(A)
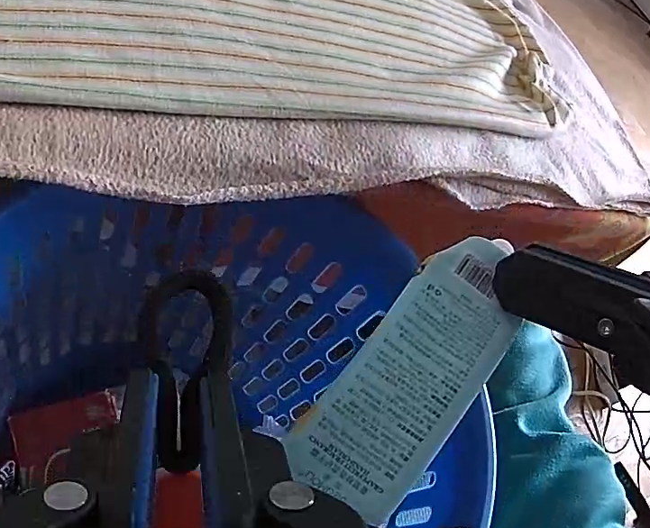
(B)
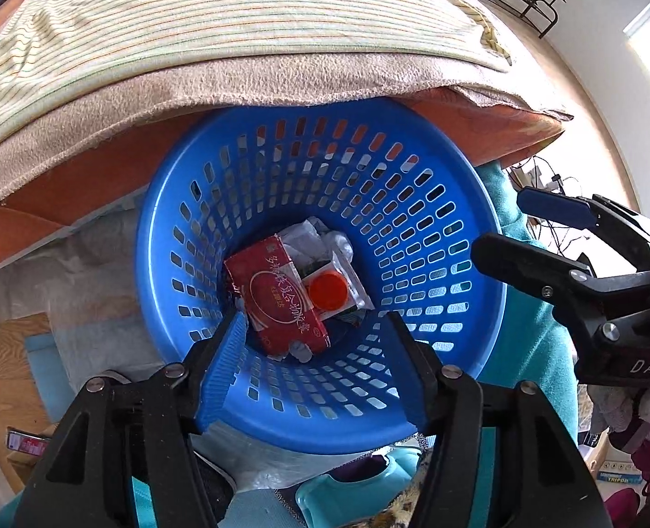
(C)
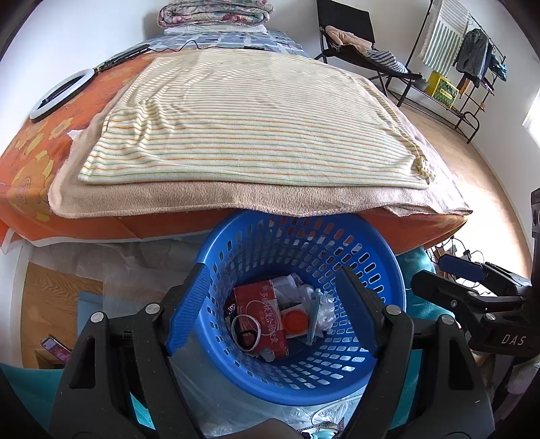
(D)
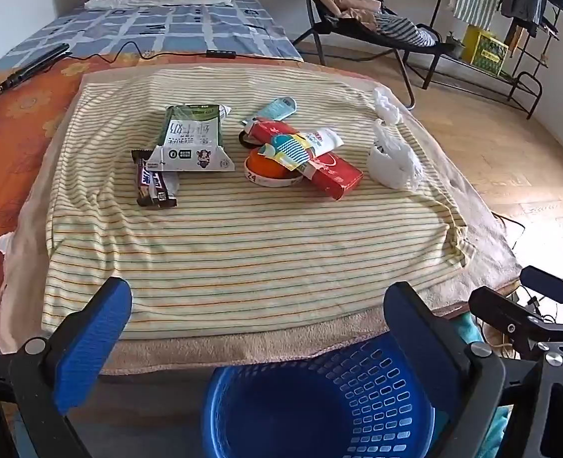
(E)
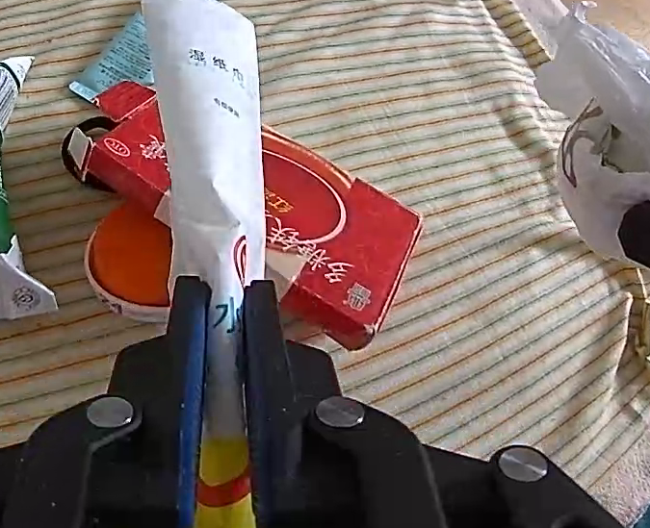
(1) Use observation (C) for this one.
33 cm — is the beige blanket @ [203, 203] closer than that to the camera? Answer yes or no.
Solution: yes
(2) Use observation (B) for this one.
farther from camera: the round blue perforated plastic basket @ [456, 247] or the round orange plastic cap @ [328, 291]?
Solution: Between the round blue perforated plastic basket @ [456, 247] and the round orange plastic cap @ [328, 291], the greater distance from the camera belongs to the round orange plastic cap.
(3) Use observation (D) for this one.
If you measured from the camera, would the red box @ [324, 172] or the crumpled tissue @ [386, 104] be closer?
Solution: Between the red box @ [324, 172] and the crumpled tissue @ [386, 104], the one that comes first in depth is the red box.
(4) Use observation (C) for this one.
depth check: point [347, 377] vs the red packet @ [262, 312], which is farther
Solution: Of point [347, 377] and the red packet @ [262, 312], the more remote from the camera is the red packet @ [262, 312].
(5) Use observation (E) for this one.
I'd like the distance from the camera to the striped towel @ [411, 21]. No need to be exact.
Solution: The striped towel @ [411, 21] appears at a camera distance of 35 cm.
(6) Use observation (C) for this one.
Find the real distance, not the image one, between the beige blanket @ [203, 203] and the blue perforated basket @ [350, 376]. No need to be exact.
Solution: The actual distance between the beige blanket @ [203, 203] and the blue perforated basket @ [350, 376] is close to 23 cm.
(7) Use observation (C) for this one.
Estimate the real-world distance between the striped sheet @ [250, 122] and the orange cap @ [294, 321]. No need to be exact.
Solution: From the striped sheet @ [250, 122] to the orange cap @ [294, 321] it is 32 cm.
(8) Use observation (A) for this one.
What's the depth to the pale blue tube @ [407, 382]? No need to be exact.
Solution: The distance from the camera to the pale blue tube @ [407, 382] comes out to 14 cm.
